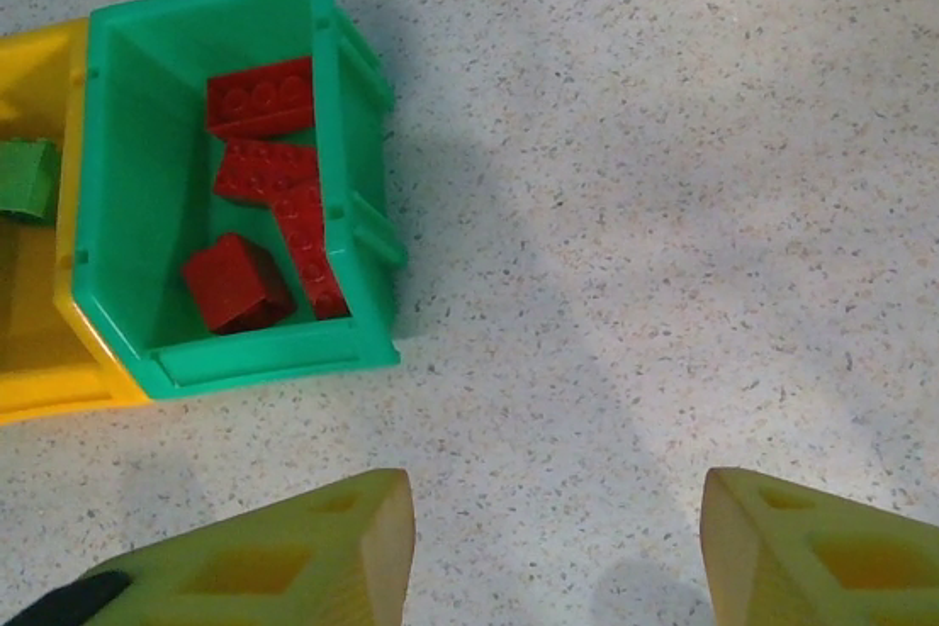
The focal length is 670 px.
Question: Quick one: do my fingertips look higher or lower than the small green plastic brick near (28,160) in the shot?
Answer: The fingertips are lower in the shot.

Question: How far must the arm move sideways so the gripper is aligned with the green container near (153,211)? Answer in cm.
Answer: 19.0cm to the left.

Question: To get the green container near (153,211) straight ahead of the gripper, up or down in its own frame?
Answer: Go down.

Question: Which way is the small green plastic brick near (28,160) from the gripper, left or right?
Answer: The small green plastic brick near (28,160)? left.

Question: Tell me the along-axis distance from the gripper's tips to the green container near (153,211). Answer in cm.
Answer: 22.3cm in the pointing direction.

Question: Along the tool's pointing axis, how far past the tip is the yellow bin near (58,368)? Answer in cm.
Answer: It's 18.2cm.

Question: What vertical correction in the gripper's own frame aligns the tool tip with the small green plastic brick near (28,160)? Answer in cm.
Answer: Go 3.7cm down.

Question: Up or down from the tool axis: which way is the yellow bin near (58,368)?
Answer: Move the gripper down.

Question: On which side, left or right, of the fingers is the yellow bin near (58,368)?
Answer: The yellow bin near (58,368)? left.

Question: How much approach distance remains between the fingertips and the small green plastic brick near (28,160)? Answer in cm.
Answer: About 26.7cm along the axis.

